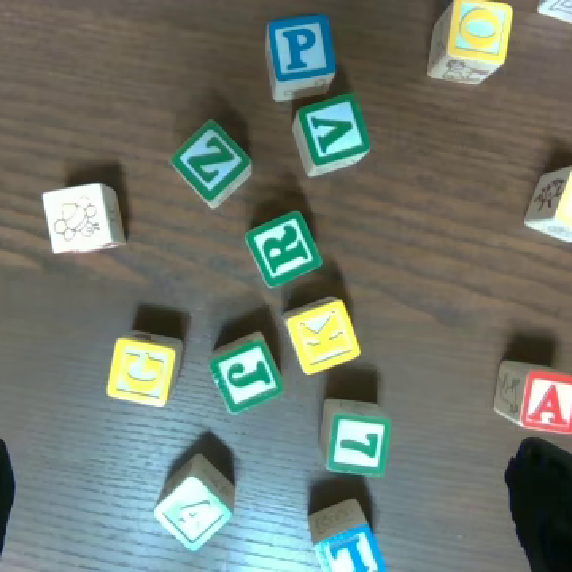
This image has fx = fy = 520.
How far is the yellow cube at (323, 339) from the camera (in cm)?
25.6
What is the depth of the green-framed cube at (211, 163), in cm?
25.2
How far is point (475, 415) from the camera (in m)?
0.289
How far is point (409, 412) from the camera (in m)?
0.288
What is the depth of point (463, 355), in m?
0.287
